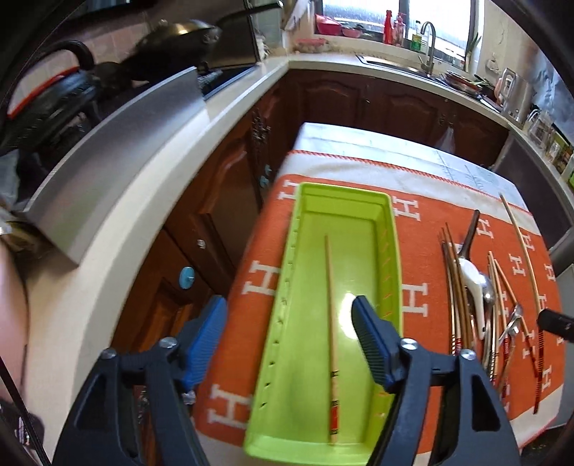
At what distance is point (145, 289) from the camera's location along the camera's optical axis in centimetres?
23.1

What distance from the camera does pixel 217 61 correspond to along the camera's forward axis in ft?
2.03

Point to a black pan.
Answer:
(179, 34)

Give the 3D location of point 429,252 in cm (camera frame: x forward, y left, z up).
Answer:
(25.8, -19.9, -1.3)

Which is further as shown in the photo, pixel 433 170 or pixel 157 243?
pixel 433 170

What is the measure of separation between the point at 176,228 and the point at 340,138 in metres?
0.37

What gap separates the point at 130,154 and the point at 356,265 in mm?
310

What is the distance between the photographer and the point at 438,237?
27.1 centimetres

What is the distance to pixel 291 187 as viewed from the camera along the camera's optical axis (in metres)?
0.33

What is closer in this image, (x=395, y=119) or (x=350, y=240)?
(x=350, y=240)

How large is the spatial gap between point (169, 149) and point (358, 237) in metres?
0.28

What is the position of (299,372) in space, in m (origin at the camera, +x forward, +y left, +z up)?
(0.188, -0.013, -0.125)

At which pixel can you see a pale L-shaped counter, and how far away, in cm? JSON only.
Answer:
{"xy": [150, 200], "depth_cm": 19.9}

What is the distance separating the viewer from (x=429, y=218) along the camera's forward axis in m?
0.29

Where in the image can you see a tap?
(432, 50)

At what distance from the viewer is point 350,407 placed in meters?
0.16

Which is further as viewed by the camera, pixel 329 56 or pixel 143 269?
pixel 329 56

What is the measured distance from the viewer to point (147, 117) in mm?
214

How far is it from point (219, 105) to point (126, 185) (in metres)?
0.24

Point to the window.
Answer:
[362, 14]

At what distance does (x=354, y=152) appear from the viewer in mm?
393
